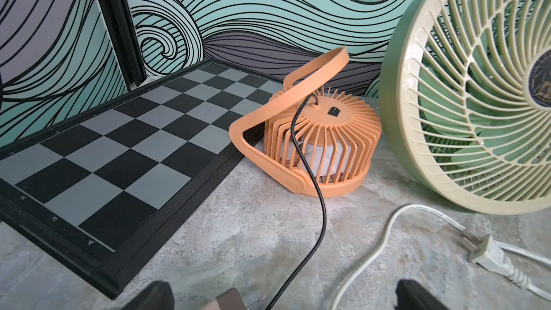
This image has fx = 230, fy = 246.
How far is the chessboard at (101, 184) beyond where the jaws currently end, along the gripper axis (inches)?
That'd be 3.6 in.
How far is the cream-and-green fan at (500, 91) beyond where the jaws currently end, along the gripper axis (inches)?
That'd be 5.0 in.
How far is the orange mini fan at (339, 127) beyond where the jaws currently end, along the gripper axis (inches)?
That'd be 5.9 in.
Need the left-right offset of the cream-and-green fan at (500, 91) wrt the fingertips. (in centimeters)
Close to 17.5 cm right.
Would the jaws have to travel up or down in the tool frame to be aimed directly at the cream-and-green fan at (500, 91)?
Move up.
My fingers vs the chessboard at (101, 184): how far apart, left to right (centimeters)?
For the chessboard at (101, 184): 14.2 cm left.
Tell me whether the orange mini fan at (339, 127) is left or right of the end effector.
I'd say right.
